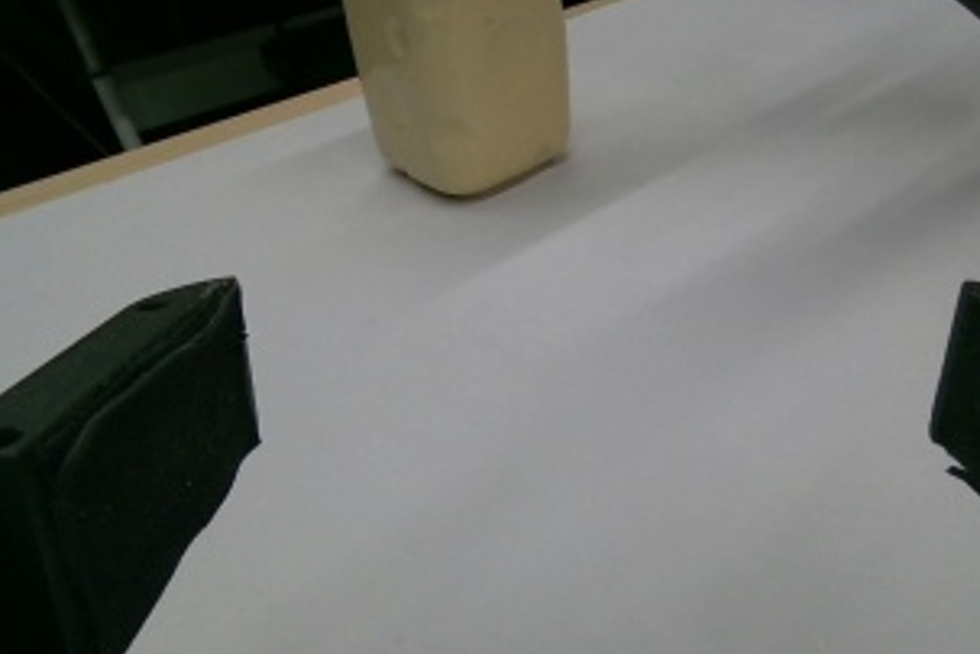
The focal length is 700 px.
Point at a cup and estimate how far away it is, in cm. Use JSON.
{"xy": [457, 50], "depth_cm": 28.8}
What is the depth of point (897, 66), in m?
0.438
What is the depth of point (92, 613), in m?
0.062
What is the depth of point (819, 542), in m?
0.174
